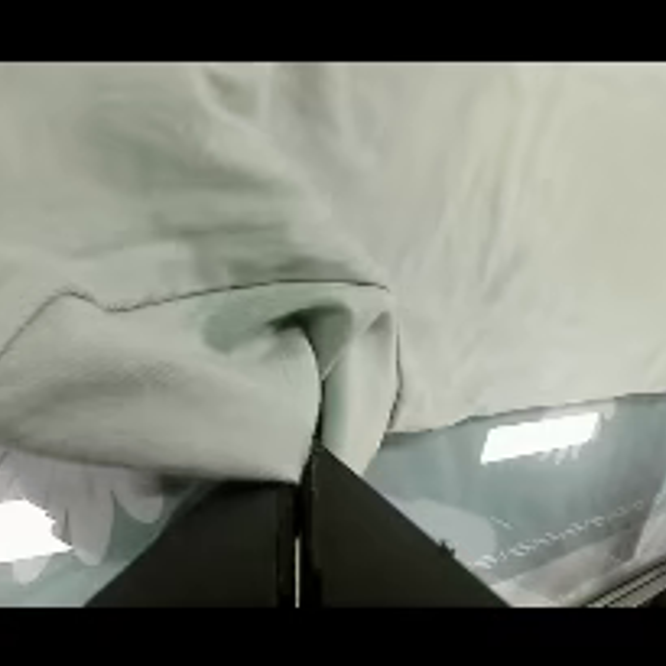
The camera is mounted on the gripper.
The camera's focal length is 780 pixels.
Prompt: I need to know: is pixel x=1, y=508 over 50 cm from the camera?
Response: nope

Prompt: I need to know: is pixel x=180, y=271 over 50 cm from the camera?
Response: nope

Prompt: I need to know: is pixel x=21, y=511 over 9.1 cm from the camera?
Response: yep

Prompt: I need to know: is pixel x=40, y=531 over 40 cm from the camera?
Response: nope

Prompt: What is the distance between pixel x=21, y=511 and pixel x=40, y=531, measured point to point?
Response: 0.9 cm

